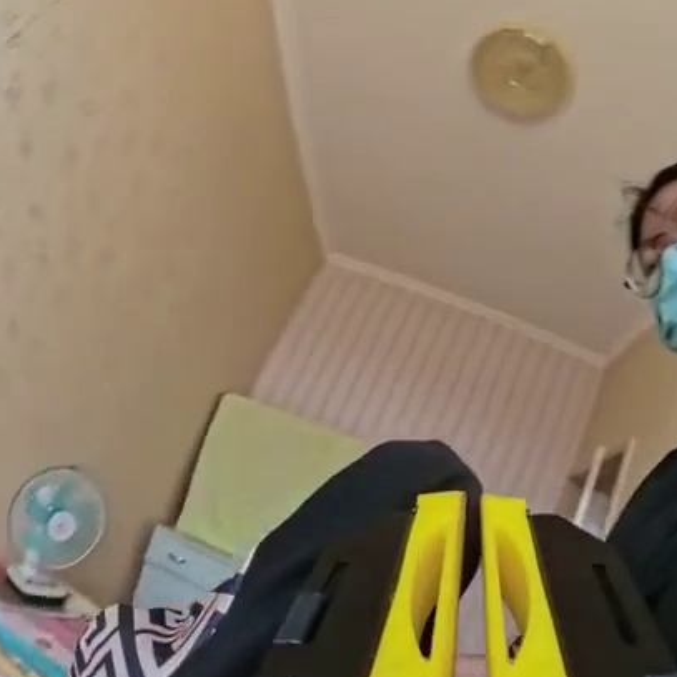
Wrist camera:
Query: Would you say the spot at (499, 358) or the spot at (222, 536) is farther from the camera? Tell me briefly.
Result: That would be the spot at (499, 358).
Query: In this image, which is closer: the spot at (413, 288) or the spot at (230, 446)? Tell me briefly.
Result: The spot at (230, 446) sits closer.
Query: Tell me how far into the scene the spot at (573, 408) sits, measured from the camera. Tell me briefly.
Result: It's about 9.9 ft away.
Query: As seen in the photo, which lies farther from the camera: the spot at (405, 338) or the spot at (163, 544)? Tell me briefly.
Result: I think the spot at (405, 338).
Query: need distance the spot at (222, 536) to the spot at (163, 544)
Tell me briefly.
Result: My estimate is 1.1 ft.
